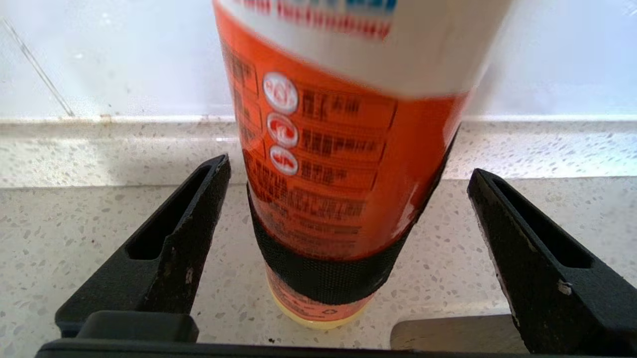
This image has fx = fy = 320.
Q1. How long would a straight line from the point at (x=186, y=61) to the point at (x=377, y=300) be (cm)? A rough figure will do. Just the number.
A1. 16

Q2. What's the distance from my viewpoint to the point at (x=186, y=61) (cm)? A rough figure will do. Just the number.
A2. 17

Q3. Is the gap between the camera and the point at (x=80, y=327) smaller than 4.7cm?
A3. nope

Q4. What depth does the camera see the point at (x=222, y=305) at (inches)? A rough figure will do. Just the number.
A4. 7

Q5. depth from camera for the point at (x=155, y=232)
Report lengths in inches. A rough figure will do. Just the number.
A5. 3

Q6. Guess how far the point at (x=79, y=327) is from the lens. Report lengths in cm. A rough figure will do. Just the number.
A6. 6

